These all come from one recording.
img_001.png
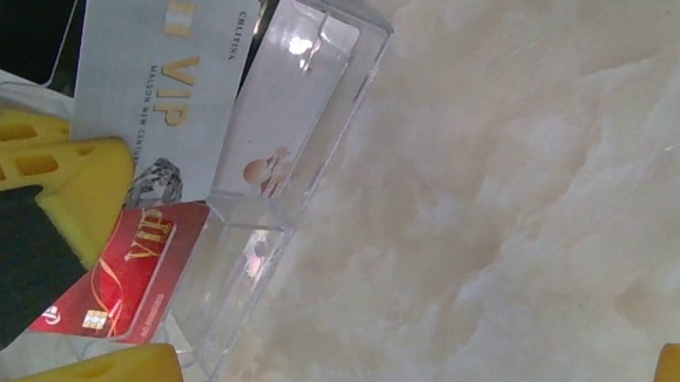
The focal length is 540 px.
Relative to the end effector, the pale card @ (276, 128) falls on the left.
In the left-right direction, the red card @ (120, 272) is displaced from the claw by 131 mm to the left.
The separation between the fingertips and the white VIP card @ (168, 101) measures 139 mm.
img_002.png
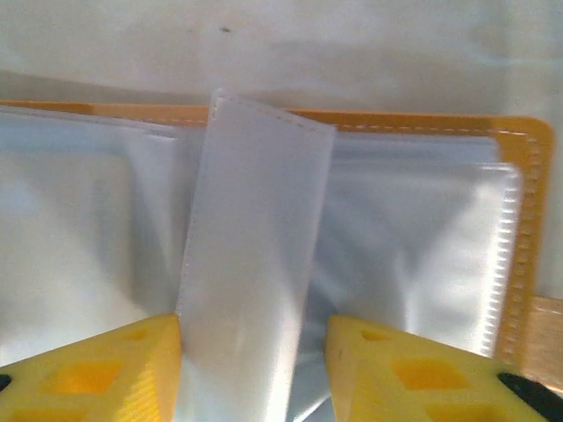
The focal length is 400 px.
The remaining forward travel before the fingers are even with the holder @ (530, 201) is 9 mm.
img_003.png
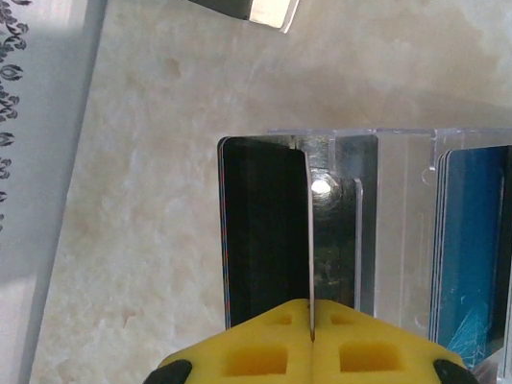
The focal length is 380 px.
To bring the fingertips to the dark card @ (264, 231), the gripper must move 14 mm to the left, 6 mm up and 30 mm forward.
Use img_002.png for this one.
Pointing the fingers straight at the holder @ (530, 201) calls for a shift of 61 mm to the right and 31 mm up.
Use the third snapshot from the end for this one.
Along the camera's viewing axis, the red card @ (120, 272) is 238 mm out.
